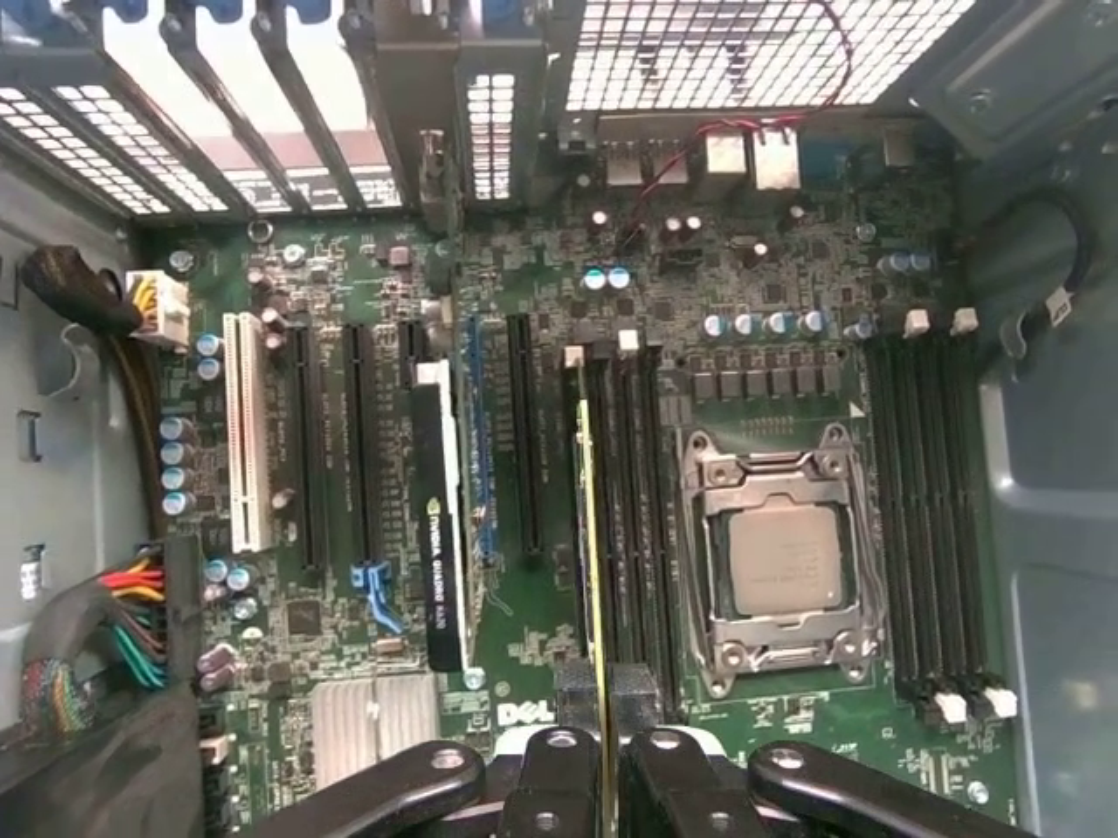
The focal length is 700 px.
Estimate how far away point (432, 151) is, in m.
0.20
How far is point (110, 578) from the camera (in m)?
0.21
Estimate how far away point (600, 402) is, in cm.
26.6
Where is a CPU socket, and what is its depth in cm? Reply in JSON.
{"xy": [783, 563], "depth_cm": 26.6}
